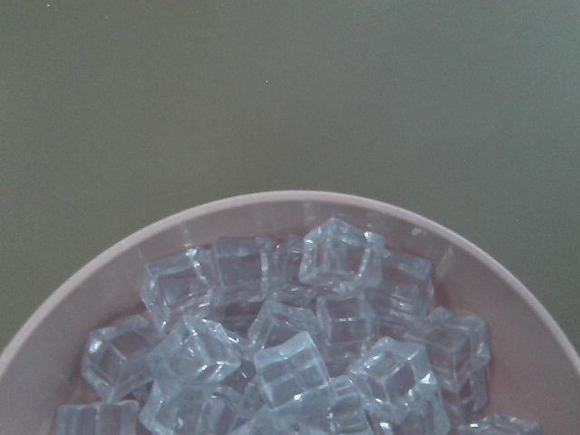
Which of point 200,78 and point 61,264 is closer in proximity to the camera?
point 61,264

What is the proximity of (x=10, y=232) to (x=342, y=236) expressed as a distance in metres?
0.177

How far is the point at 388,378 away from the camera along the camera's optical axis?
0.151 meters

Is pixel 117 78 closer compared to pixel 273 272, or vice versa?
pixel 273 272

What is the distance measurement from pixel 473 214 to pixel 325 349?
0.434 feet

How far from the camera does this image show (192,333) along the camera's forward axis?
15.2 centimetres

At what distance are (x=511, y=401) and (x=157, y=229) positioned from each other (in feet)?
0.478

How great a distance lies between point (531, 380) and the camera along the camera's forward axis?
0.492 ft

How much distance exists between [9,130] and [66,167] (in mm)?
37

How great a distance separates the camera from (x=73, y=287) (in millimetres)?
125

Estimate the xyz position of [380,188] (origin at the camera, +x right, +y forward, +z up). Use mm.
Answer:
(50, 237, 17)

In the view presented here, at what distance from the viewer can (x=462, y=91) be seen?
0.251 meters

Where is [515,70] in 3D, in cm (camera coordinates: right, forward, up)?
(13.7, 25.6, 9.1)

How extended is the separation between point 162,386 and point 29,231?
12.5 centimetres

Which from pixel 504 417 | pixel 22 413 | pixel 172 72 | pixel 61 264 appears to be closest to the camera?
pixel 22 413

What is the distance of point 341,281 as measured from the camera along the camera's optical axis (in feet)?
0.513

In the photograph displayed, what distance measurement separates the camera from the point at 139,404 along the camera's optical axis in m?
0.154

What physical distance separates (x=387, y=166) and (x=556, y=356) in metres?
0.131

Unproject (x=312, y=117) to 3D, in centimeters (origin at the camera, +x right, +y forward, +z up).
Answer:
(1.2, 24.1, 5.9)

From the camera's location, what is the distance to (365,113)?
244 millimetres

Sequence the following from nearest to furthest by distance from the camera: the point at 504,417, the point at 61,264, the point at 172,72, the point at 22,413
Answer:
the point at 22,413
the point at 504,417
the point at 61,264
the point at 172,72

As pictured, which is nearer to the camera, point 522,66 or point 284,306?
point 284,306

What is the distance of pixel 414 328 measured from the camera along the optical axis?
0.524ft
